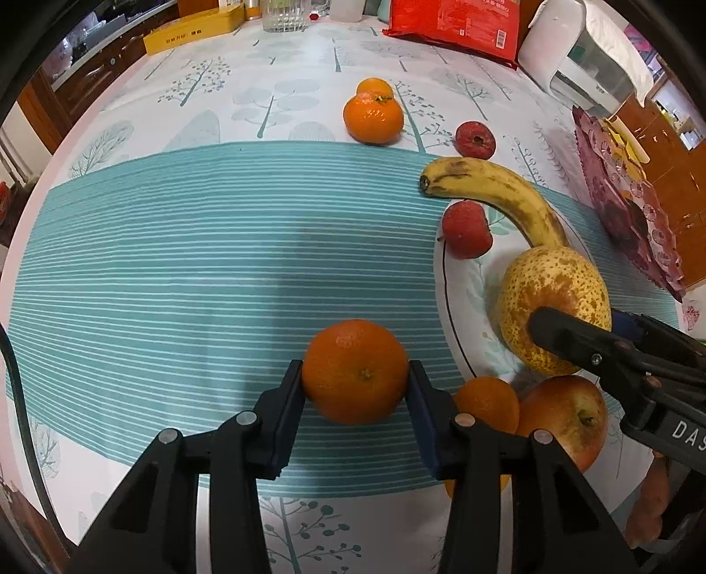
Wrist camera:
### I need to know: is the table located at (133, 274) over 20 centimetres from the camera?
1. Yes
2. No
2

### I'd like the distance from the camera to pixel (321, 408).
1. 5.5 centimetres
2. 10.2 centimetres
2

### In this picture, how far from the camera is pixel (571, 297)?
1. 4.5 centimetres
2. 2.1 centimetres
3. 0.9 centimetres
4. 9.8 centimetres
4

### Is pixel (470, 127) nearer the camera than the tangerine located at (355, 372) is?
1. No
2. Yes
1

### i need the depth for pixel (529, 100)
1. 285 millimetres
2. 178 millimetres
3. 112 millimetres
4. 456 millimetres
1

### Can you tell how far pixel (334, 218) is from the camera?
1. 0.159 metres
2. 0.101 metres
1

